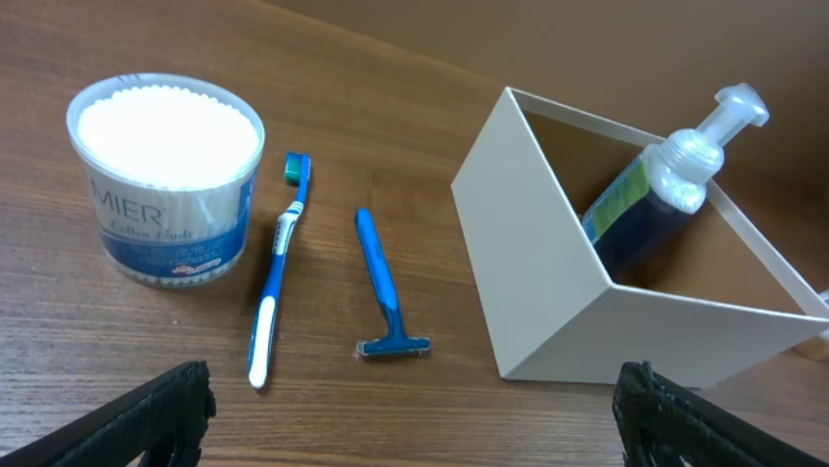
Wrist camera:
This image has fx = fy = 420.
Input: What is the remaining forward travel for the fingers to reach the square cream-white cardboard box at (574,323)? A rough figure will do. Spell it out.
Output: Ten centimetres
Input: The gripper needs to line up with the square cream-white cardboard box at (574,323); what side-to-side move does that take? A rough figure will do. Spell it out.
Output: Right eight centimetres
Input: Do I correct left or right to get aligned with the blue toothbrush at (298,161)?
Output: Left
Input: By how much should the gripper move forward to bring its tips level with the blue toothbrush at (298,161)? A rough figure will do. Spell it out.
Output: Twenty-four centimetres
